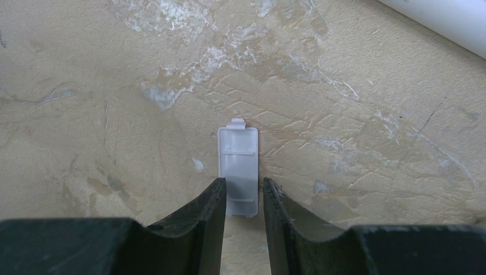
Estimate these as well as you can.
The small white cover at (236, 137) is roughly 24 millimetres across.
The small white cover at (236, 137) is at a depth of 148 millimetres.
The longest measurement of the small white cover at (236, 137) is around 61 millimetres.
